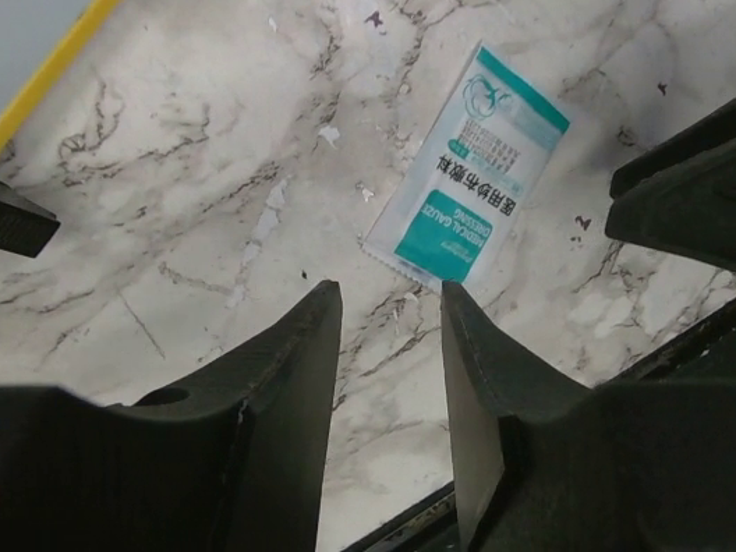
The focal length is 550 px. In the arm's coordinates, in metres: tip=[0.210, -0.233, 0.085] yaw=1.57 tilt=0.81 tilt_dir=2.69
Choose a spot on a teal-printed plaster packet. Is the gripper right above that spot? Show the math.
Teal-printed plaster packet: at (443, 225)
Spot straight below the gripper: (320, 244)
Offset right in the image ≈ 0.054 m
Offset up in the image ≈ 0.004 m
Image right, in the arm's axes = (cos(yaw), sin(yaw)) = (cos(1.57), sin(1.57)) = (0.001, 1.000)
Image up, in the arm's axes = (-sin(yaw), cos(yaw)) = (-1.000, 0.001)
Move = offset right * image right + offset up * image up = 0.054 * (0.001, 1.000) + 0.004 * (-1.000, 0.001) = (-0.004, 0.054) m
New position = tip + move = (0.210, -0.233) + (-0.004, 0.054) = (0.206, -0.179) m
Distance to move = sqrt((-0.004)^2 + 0.054^2) = 0.054 m
Lined up (within 0.02 m)? 0.054 >= 0.02, so no
